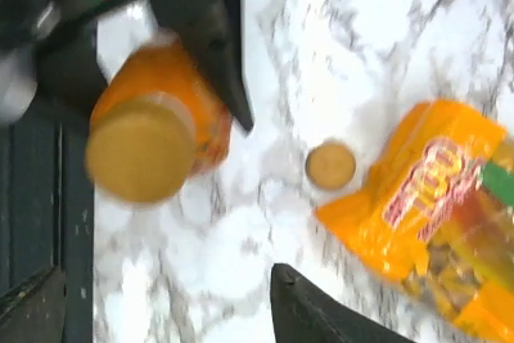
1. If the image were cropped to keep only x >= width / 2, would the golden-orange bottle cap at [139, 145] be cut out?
yes
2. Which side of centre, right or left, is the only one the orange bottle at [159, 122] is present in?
left
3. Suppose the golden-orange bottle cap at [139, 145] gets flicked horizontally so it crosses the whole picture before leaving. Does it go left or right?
right
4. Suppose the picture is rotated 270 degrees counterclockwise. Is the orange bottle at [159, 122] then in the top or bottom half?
top
